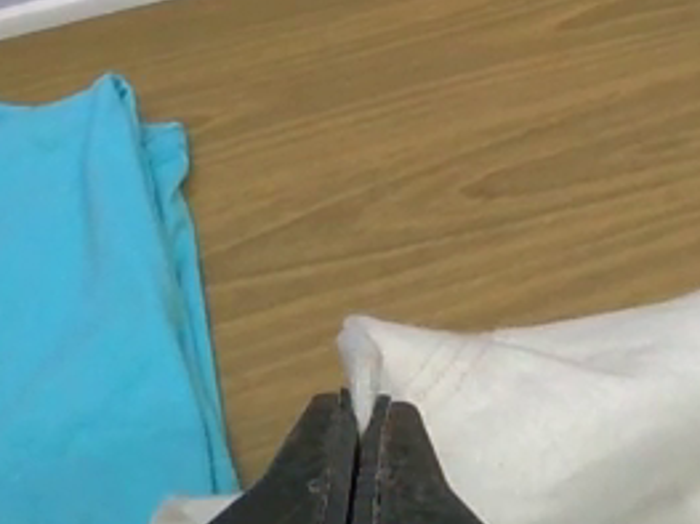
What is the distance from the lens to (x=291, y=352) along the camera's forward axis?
1.196 feet

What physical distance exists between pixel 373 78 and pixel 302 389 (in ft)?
0.464

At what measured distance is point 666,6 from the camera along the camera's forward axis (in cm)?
43.6

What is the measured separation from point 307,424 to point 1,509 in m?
0.228

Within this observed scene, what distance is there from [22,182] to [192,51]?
95 mm

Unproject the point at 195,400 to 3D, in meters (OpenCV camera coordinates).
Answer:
(-0.049, 0.045, 0.338)

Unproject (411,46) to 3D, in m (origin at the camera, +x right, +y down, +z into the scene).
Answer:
(0.026, -0.089, 0.437)

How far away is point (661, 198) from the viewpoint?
385 millimetres

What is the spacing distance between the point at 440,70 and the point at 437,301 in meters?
0.109

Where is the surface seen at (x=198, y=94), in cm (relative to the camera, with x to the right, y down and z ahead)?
(-6.2, -6.8, 43.3)

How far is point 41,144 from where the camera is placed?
0.401 meters

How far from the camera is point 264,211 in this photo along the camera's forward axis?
39.9cm

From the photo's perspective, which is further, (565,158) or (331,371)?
(565,158)

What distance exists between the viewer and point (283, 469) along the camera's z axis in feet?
0.366

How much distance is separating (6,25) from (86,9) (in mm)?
36

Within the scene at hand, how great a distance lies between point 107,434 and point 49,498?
0.026 m

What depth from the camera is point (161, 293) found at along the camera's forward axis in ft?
1.161

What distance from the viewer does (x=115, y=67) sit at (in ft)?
1.458

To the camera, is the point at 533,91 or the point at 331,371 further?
the point at 533,91

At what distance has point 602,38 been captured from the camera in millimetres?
430
